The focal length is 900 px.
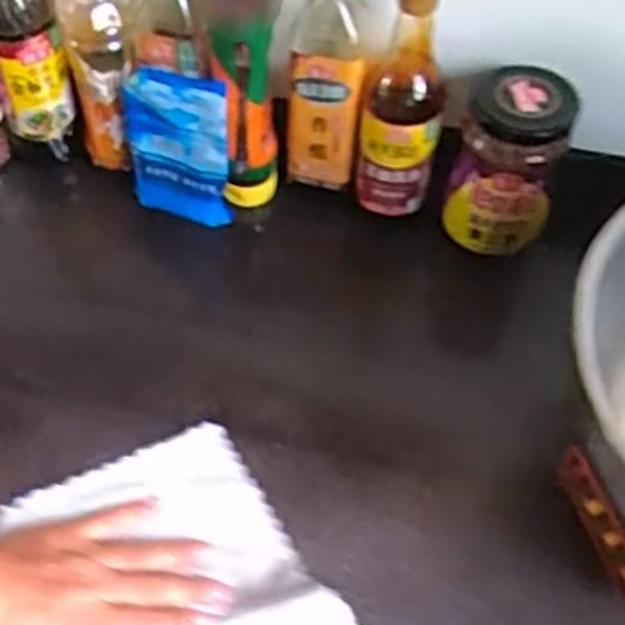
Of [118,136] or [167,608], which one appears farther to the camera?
[118,136]

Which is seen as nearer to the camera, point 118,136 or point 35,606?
point 35,606

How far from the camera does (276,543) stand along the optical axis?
0.666 metres

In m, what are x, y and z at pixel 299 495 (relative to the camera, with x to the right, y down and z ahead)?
(-0.011, 0.142, 0.700)

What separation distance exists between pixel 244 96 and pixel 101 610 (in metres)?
0.419

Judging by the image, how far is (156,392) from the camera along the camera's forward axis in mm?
739

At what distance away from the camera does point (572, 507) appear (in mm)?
663

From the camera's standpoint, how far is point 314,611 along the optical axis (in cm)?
61.9

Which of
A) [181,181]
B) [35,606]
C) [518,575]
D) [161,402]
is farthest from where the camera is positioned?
[181,181]

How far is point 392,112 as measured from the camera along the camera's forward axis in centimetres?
75.6

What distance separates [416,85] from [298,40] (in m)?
0.107

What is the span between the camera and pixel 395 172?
789 mm

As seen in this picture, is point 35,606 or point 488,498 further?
point 488,498

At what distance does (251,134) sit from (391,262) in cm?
18.3

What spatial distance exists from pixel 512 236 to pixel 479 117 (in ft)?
0.356

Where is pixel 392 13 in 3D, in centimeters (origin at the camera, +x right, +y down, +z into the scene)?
(6.0, -22.8, 70.6)

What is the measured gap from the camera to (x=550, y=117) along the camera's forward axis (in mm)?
714

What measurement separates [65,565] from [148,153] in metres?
0.384

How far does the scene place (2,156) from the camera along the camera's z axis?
0.892 meters

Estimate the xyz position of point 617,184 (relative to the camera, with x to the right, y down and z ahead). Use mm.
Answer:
(224, -94, 700)

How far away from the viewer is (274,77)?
2.607 ft

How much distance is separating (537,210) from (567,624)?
0.322 metres

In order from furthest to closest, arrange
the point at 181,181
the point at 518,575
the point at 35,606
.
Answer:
the point at 181,181
the point at 518,575
the point at 35,606
